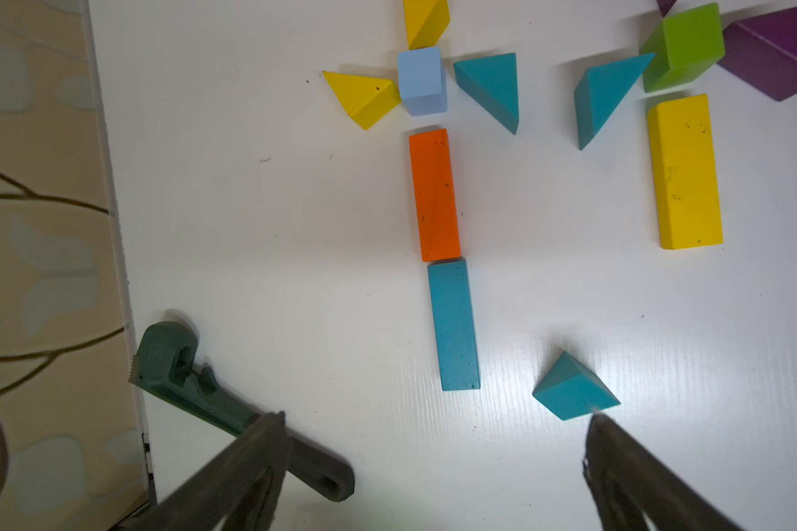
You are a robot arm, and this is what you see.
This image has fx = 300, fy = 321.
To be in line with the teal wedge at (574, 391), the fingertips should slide 4 in to the right.
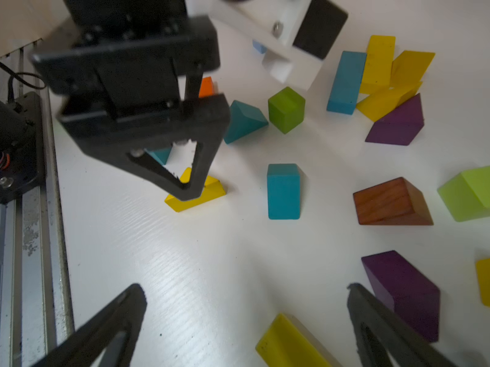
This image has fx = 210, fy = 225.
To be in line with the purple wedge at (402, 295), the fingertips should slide 4 in to the right.
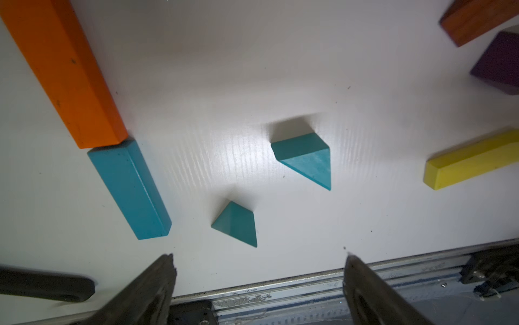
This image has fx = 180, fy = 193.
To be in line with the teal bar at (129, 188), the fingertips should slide 4 in to the left.
